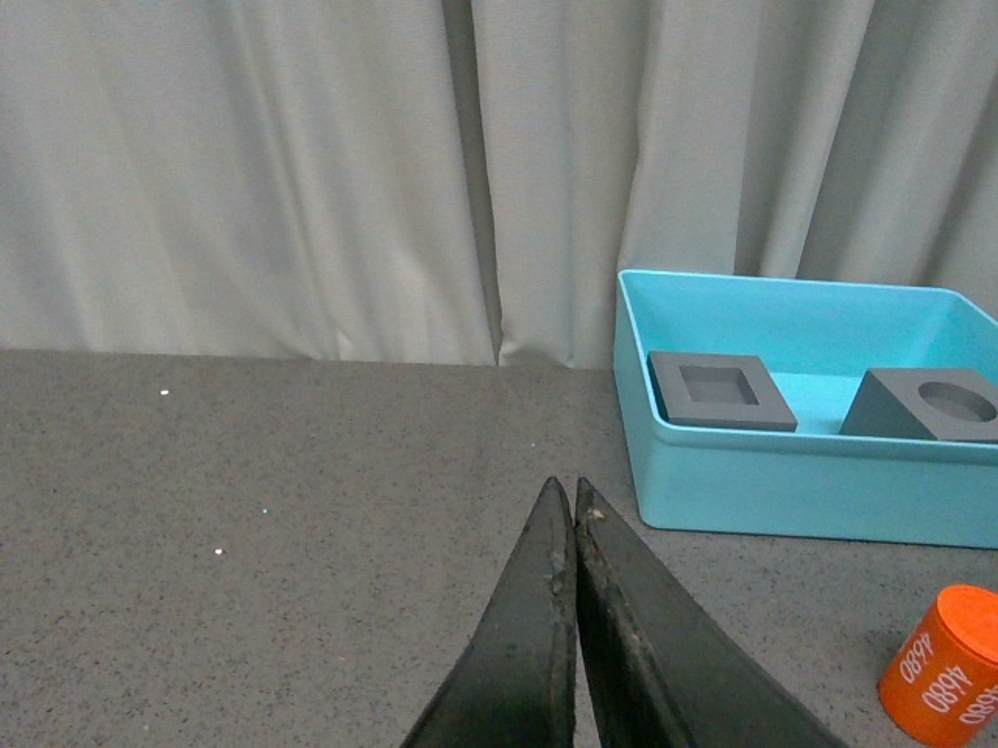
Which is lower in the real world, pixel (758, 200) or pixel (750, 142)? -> Pixel (758, 200)
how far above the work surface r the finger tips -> 27.0 cm
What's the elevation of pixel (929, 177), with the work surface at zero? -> 19.7 cm
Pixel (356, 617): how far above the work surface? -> 0.0 cm
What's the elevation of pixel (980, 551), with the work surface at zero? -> 0.0 cm
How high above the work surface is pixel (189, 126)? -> 22.3 cm
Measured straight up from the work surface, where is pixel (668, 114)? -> 24.5 cm
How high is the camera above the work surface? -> 34.2 cm
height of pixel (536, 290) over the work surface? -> 9.2 cm
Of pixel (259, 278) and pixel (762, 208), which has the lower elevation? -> Pixel (259, 278)
